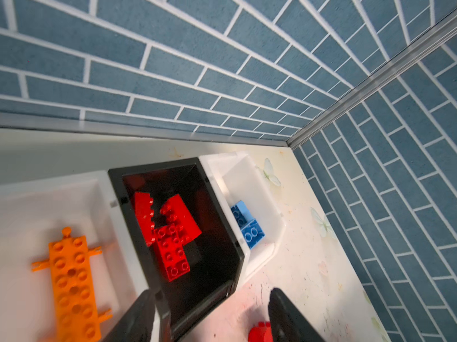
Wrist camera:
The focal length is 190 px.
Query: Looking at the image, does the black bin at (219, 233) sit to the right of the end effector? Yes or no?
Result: yes
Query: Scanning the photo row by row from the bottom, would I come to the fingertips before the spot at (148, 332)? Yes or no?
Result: No.
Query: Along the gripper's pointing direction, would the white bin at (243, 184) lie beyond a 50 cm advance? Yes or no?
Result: no
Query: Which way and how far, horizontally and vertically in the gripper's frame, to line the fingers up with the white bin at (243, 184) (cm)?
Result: To line the gripper up with the white bin at (243, 184) in its own frame, it should move 6.1 cm to the right and 7.9 cm down.
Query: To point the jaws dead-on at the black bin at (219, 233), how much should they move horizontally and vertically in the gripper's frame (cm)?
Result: The alignment correction needed for the black bin at (219, 233) in the tool frame is 1.1 cm to the right and 8.5 cm down.
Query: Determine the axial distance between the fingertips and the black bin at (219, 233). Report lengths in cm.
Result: Ignoring sideways offset, the black bin at (219, 233) is ahead of the fingertips along the gripper's pointing direction by 13.8 cm.
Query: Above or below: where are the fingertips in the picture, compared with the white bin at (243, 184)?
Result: The fingertips appear below the white bin at (243, 184) in the picture.
